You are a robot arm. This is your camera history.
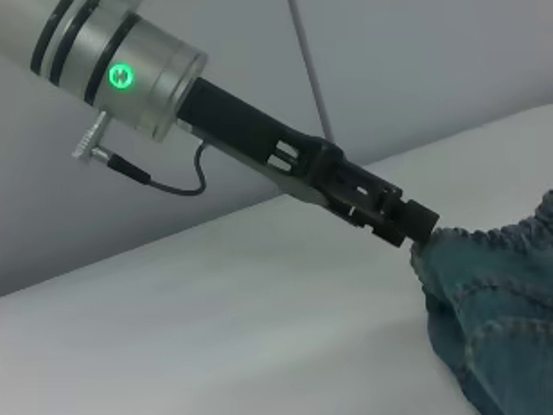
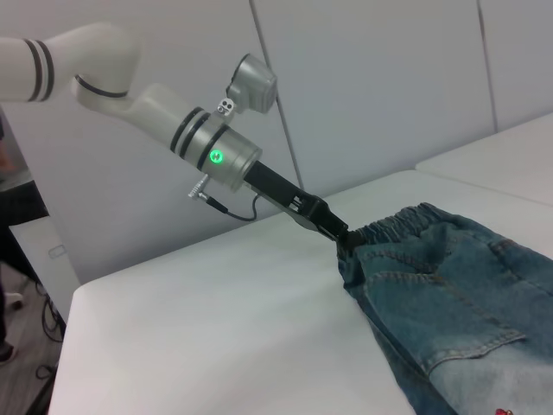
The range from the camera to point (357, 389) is 15.9 inches.
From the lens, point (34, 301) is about 123.0 inches away.
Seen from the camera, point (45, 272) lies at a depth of 65.6 inches.
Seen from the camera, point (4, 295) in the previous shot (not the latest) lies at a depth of 34.6 inches.
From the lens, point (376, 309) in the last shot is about 19.1 inches away.
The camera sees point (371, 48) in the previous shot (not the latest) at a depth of 34.3 inches.
